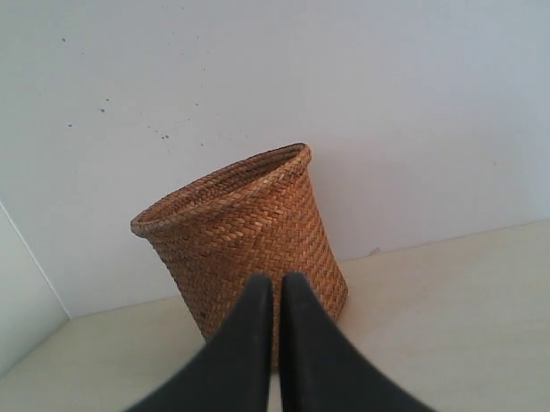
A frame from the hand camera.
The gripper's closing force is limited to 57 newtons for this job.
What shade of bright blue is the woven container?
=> The woven container isn't blue; it is brown.
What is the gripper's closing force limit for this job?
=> The closing force limit is 57 newtons.
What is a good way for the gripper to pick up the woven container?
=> Pinch the rim gently.
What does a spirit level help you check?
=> A spirit level helps you check whether a surface is perfectly horizontal or vertical.
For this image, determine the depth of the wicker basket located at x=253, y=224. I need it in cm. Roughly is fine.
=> 51 centimeters
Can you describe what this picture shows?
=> A brown woven basket with an open top stands on a pale surface against a plain light wall, with dark gripper fingers at the bottom of the view.
